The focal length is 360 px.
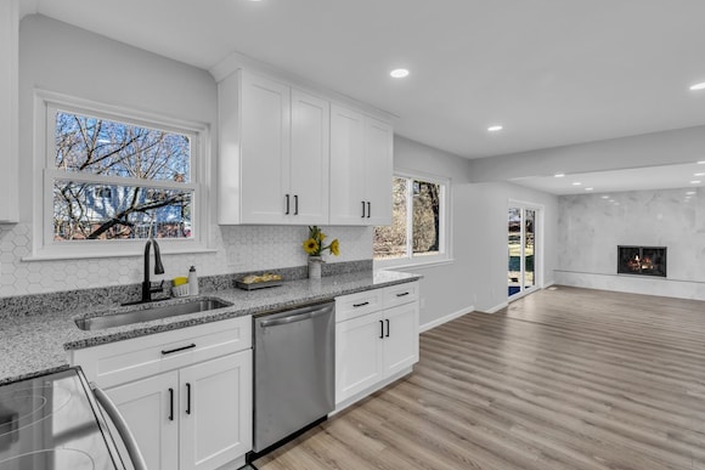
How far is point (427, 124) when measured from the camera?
3768 millimetres

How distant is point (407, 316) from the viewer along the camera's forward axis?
3.17 m

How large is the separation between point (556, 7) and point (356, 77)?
4.26ft

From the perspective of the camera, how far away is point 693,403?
284 cm

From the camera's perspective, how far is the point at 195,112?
2453 millimetres

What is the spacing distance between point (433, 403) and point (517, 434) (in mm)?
615

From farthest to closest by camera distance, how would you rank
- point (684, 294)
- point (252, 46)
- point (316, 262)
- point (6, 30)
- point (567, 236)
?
point (567, 236) > point (684, 294) > point (316, 262) > point (252, 46) > point (6, 30)

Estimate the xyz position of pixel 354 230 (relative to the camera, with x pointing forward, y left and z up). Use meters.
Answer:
(3.58, -0.02, 0.05)

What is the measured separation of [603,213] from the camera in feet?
28.3

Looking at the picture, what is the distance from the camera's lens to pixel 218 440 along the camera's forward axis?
6.21 ft

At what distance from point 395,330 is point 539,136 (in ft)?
9.44

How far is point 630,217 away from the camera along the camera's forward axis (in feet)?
27.1

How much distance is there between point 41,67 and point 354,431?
2819 mm

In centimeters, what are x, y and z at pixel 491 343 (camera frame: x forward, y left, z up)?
(425, -165, -128)

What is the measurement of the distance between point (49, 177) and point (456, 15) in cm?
237

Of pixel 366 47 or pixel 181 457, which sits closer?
pixel 181 457

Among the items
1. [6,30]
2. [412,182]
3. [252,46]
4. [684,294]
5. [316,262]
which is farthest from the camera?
[684,294]

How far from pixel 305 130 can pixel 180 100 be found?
0.87 metres

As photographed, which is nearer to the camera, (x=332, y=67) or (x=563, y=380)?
(x=332, y=67)

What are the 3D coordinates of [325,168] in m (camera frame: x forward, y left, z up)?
(2.87, 0.22, 0.54)

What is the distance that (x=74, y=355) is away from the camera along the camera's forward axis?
1431 millimetres

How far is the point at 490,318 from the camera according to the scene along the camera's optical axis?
5361 mm

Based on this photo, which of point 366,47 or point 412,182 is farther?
point 412,182
